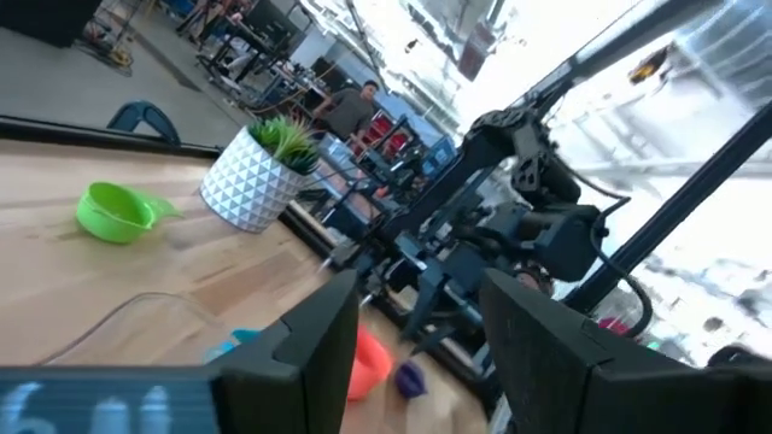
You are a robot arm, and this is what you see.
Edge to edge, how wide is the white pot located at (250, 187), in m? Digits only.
0.127
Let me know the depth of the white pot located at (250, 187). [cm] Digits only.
59.6
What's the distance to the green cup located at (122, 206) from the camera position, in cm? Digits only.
41.3
